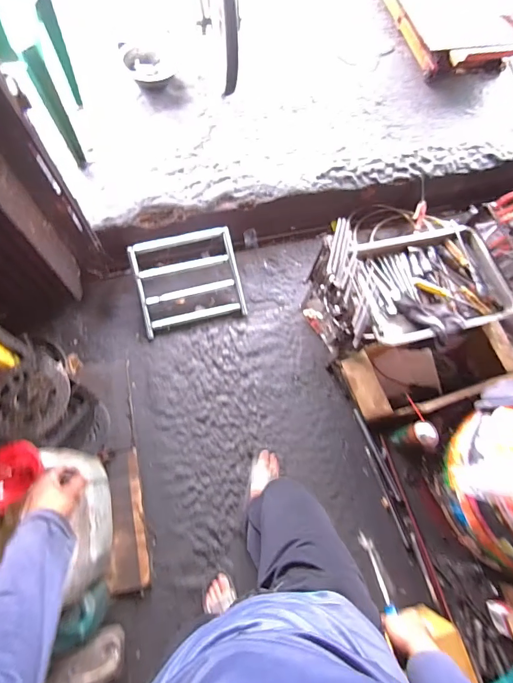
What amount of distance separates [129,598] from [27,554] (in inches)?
35.73

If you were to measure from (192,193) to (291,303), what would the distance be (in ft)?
2.046

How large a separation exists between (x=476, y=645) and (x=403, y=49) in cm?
254.0

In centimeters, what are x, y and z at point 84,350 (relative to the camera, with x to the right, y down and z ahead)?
(-67.8, 3.3, 150.2)

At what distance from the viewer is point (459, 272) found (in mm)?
1280

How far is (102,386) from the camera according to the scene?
4.687ft

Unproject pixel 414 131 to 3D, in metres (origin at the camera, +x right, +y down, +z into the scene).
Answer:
(0.748, -0.995, 1.814)

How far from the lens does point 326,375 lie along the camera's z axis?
1.546m

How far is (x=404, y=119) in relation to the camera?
6.099ft

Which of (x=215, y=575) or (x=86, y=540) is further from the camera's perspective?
(x=215, y=575)

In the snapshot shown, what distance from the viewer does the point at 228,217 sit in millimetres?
1617

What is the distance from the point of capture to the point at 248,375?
1.521 m

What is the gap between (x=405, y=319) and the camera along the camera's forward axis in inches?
47.27

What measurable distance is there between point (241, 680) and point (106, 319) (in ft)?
4.552

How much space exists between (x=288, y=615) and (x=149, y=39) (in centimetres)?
228.6

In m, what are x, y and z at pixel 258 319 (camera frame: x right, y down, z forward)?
(0.006, -0.094, 1.598)

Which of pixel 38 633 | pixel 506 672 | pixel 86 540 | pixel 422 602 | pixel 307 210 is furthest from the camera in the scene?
pixel 307 210

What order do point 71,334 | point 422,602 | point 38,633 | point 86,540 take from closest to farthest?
point 38,633 → point 86,540 → point 422,602 → point 71,334

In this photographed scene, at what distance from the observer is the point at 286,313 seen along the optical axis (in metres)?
1.619

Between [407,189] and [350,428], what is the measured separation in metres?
1.080

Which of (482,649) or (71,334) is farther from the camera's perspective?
(71,334)

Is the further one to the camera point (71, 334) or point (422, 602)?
point (71, 334)

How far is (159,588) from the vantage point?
125.4cm
